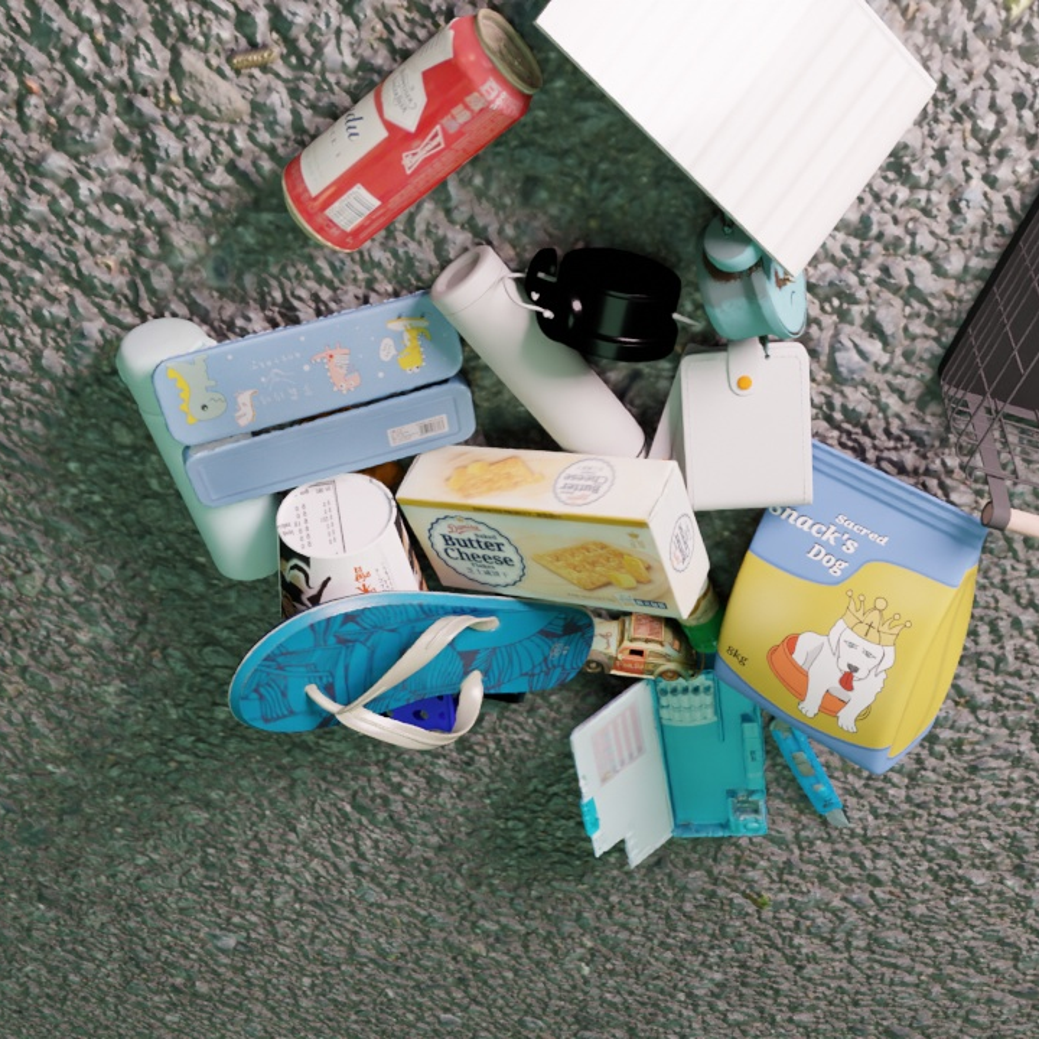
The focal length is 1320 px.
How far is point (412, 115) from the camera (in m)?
0.763
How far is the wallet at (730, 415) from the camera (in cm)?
91.4
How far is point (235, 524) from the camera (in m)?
0.941
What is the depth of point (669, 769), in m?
1.129
